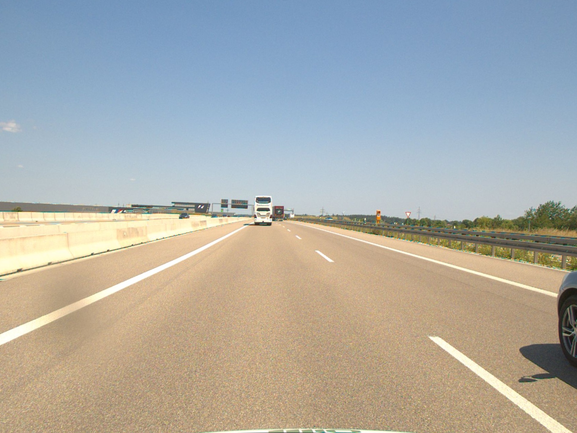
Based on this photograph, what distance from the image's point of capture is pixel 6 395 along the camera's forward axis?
4928 millimetres

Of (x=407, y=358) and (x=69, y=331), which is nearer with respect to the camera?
(x=407, y=358)

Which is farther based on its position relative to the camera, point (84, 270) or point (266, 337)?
point (84, 270)

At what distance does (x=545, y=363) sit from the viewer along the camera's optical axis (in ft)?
20.4

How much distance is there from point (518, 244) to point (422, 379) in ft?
60.5

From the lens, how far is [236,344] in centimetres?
692

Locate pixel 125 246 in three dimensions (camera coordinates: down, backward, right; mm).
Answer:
(1221, -24866, -6989)

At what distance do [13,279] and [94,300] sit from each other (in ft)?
13.4

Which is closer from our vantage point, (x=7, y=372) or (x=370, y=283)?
(x=7, y=372)

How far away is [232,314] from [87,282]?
17.1ft

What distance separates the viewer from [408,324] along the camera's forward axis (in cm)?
835

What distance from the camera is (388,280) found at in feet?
45.4

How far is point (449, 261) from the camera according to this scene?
65.6 ft

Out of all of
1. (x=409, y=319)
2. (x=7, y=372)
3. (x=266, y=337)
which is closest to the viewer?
(x=7, y=372)

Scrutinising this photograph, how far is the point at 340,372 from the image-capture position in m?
5.88

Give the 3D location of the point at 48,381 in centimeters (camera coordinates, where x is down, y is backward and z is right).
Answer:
(142, -526, -217)

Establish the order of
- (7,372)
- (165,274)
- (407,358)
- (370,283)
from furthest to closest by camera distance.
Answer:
(165,274) → (370,283) → (407,358) → (7,372)

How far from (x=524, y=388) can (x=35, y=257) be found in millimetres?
13738

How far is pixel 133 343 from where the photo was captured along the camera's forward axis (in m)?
6.89

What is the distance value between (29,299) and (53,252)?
7.07 metres

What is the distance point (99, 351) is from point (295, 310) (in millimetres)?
3711

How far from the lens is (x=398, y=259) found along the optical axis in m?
20.9

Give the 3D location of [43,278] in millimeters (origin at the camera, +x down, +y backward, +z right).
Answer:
(1368, -13454, -5674)
